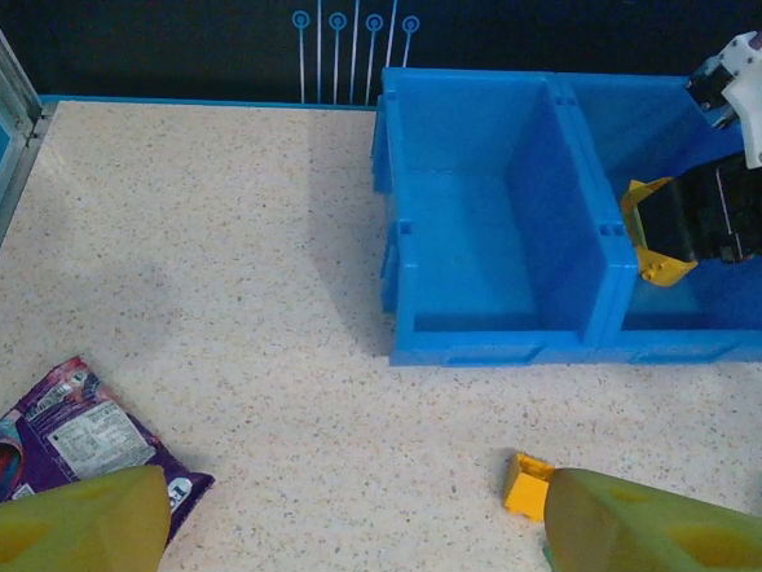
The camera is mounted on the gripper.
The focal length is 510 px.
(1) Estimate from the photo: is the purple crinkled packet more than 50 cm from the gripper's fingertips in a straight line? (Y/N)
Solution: N
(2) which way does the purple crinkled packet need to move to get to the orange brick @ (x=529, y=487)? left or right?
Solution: right
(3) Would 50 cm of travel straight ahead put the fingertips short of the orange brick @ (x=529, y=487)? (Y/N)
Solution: N
